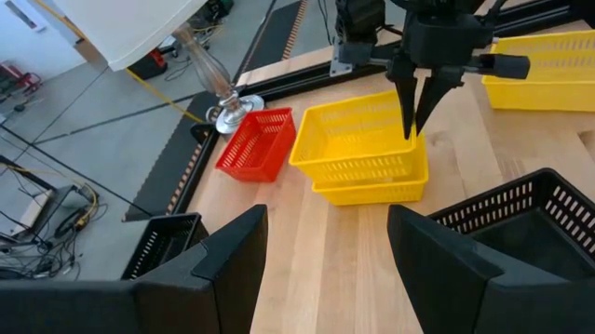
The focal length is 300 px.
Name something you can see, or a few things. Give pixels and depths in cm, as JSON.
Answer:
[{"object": "yellow basket", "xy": [358, 139], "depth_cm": 46.4}]

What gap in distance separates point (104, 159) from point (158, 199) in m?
1.27

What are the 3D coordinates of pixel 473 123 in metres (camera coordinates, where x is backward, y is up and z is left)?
(-0.455, 0.067, -0.268)

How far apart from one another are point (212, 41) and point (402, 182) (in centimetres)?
430.0

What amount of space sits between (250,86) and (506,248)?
66.1 centimetres

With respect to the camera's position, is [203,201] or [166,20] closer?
[166,20]

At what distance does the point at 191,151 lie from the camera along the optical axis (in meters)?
2.43

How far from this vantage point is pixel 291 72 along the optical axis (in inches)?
29.64

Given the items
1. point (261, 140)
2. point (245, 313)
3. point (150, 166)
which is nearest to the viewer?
point (245, 313)

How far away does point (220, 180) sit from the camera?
2.028 ft

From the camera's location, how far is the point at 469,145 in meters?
0.43

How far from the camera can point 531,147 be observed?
392mm

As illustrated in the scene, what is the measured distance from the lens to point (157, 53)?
4.10 metres

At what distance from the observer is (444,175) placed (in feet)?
1.37

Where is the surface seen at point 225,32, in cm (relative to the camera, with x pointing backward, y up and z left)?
(-412.2, 184.2, 97.7)

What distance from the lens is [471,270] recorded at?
61 millimetres

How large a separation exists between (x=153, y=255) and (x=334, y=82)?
498mm

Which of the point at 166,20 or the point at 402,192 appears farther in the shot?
the point at 166,20
